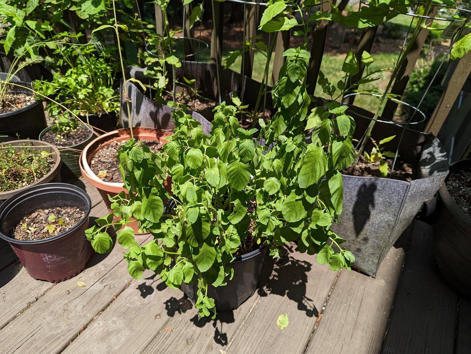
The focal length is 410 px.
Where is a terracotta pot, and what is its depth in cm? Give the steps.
Pixel: (106, 141)
Endpoints: (93, 185), (139, 127)
Span in pixels = sqrt((139 - 93)^2 + (185 - 127)^2) = 74 px
Actual span: about 22.5 cm
Depth = focal length * actual span / span in pixels = 410 * 22.5 / 74 = 124.7 cm
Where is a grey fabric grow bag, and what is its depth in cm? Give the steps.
Pixel: (387, 195)
Endpoints: (353, 267), (423, 133)
Span in pixels = sqrt((423 - 353)^2 + (267 - 133)^2) = 151 px
Actual span: about 38.0 cm
Depth = focal length * actual span / span in pixels = 410 * 38.0 / 151 = 103.2 cm
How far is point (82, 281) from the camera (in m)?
1.086
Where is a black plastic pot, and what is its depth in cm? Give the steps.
Pixel: (240, 282)
Endpoints: (193, 301), (272, 259)
Span in pixels = sqrt((272 - 193)^2 + (301 - 259)^2) = 89 px
Actual span: about 21.6 cm
Depth = focal length * actual span / span in pixels = 410 * 21.6 / 89 = 99.5 cm
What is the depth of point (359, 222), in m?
1.049
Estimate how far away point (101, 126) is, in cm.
147.7
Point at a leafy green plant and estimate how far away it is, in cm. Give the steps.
Pixel: (234, 189)
Endpoints: (99, 251), (353, 129)
Span in pixels = sqrt((353 - 99)^2 + (251 - 129)^2) = 282 px
Actual span: about 56.8 cm
Depth = focal length * actual span / span in pixels = 410 * 56.8 / 282 = 82.6 cm
